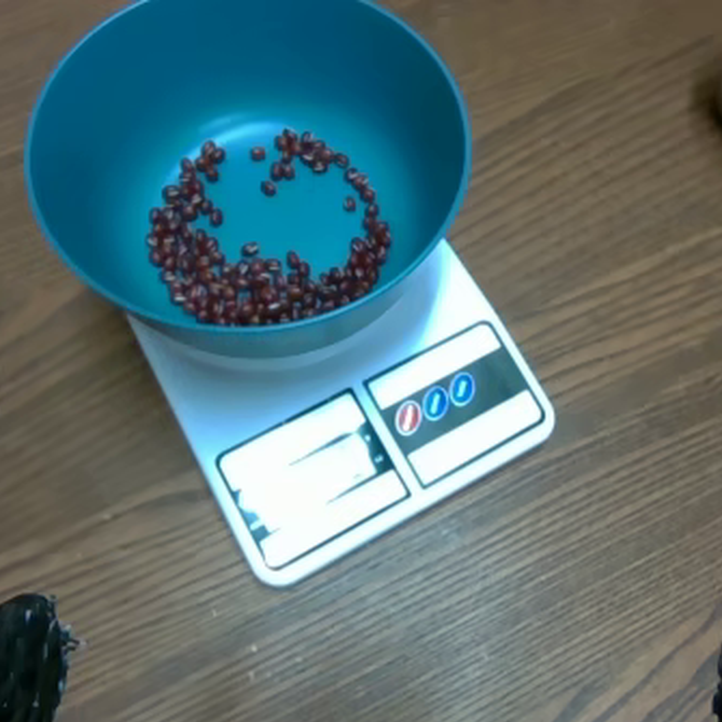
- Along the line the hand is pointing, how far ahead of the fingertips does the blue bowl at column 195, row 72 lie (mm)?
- Approximately 276 mm
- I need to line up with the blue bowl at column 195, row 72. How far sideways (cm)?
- Left: 10 cm
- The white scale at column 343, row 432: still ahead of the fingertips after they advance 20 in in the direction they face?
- Nope
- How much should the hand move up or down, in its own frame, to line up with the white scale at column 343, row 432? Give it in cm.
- Down: 8 cm
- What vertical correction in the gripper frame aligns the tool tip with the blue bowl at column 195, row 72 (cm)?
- Up: 6 cm
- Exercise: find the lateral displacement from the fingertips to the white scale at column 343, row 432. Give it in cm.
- Left: 3 cm
